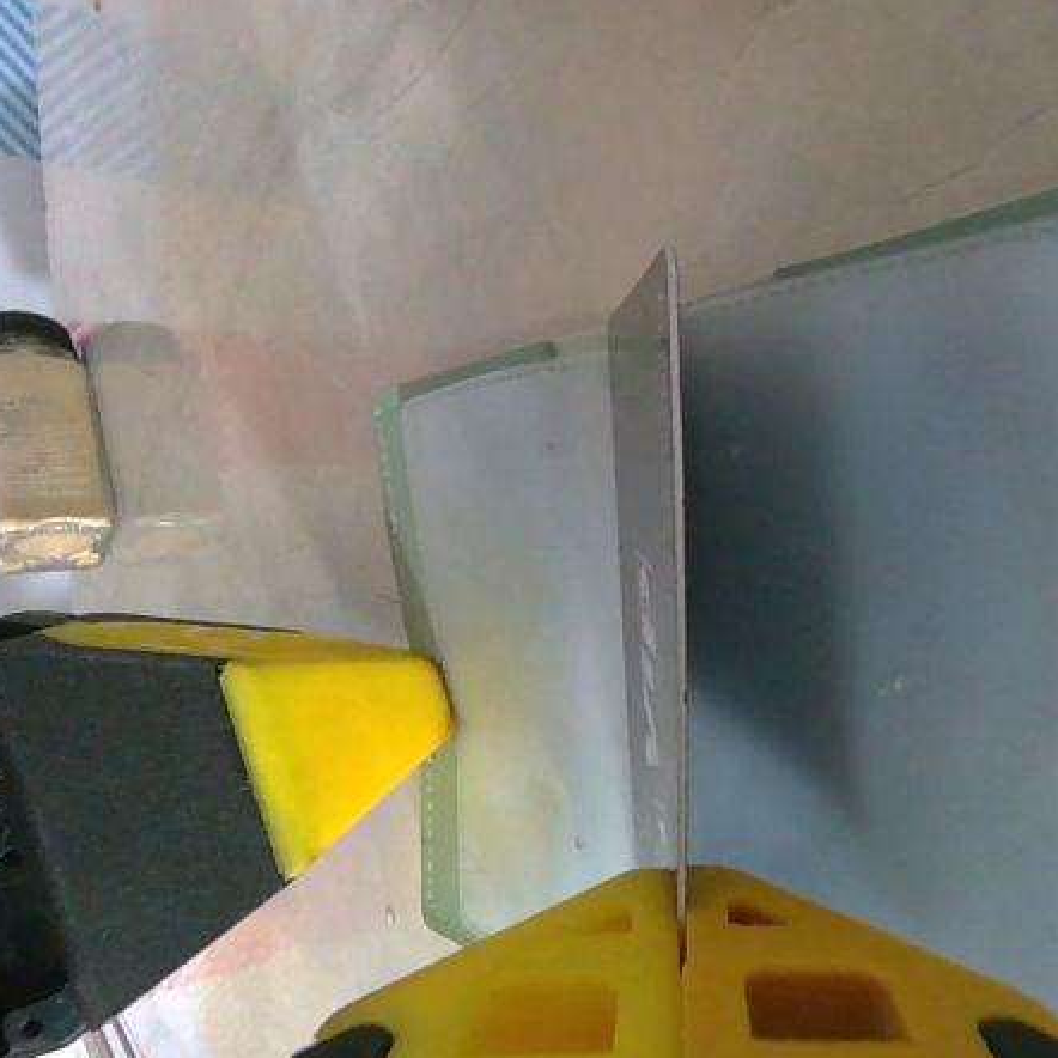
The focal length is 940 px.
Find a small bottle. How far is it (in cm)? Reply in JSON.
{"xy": [46, 499], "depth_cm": 37.2}
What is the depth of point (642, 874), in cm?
8.8
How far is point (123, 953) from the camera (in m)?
0.135
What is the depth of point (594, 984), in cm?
7.1
